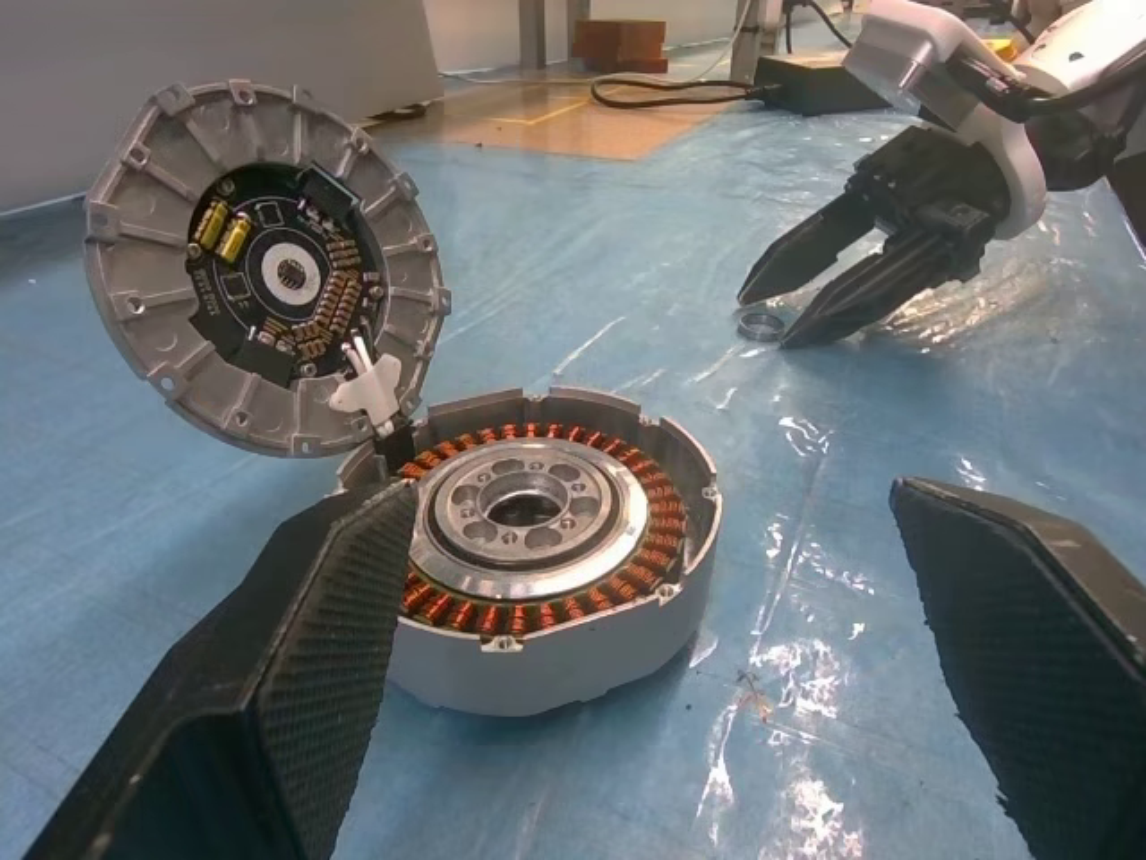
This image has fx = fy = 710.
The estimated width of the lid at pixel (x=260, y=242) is 0.08 m.
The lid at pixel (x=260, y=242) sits 0.17 m from the camera.
